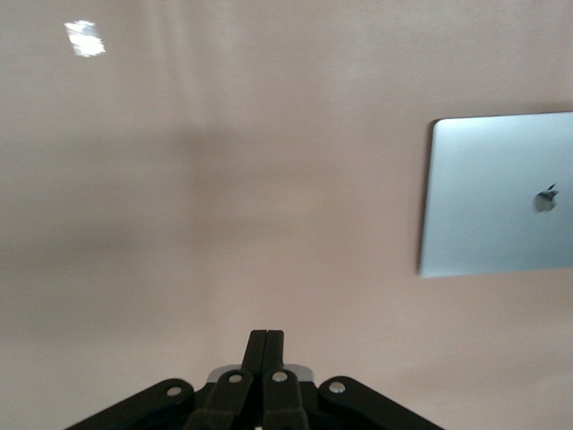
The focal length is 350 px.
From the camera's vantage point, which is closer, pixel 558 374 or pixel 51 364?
pixel 51 364

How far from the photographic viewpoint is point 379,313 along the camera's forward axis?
503mm

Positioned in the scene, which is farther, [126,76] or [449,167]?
[449,167]

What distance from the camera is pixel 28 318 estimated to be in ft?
1.550

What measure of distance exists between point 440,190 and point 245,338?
0.336 metres

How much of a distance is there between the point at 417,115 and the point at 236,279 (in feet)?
1.001

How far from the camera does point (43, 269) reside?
44.6 cm

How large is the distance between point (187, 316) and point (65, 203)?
213 mm

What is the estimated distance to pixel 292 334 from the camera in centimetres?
50.8

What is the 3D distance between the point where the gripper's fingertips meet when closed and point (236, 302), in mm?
328

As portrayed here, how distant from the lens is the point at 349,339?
0.518 m

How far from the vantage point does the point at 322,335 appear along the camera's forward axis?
1.681 ft

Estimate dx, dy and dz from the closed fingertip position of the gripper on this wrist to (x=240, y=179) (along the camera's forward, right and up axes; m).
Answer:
(0.253, -0.048, 0.109)

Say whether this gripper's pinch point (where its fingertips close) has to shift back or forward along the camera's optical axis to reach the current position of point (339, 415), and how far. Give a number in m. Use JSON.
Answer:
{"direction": "back", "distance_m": 0.062}

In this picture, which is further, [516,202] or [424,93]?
[516,202]

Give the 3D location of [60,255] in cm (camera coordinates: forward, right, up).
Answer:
(44.0, -29.3, -4.7)

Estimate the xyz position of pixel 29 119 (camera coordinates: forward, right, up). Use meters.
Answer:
(0.378, -0.285, 0.109)

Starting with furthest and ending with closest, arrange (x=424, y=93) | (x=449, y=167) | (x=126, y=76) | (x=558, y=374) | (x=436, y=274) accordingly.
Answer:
1. (x=558, y=374)
2. (x=436, y=274)
3. (x=449, y=167)
4. (x=424, y=93)
5. (x=126, y=76)

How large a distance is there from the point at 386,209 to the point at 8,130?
1.466ft

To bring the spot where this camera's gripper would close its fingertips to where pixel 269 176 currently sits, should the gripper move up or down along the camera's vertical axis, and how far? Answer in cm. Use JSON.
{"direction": "up", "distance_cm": 11.4}

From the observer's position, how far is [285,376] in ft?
0.385

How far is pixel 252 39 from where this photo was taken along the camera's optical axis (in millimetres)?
362

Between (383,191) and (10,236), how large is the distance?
46.8 cm

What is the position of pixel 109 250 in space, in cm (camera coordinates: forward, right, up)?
(44.1, -23.0, -4.0)

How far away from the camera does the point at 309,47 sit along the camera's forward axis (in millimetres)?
367

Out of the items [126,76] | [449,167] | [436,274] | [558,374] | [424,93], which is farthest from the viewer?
[558,374]

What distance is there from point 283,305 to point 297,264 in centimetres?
6.7
